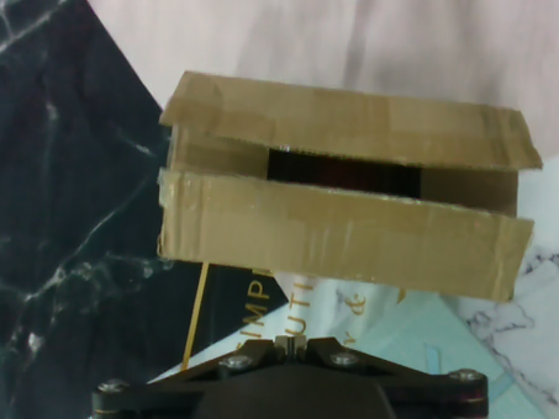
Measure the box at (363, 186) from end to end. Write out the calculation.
Real size ≈ 21.3 cm
Edges: (167, 161), (515, 206)
Apparent size = √((515 − 167)² + (206 − 161)²) = 351 px
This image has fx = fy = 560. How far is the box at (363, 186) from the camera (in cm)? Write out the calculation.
Depth = focal length × real size / apparent size = 560 × 21.3 / 351 = 34.0 cm
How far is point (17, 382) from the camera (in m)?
0.462
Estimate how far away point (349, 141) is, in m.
0.307
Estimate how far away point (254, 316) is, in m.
0.466
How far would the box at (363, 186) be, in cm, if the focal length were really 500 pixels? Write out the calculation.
Depth = focal length × real size / apparent size = 500 × 21.3 / 351 = 30.3 cm
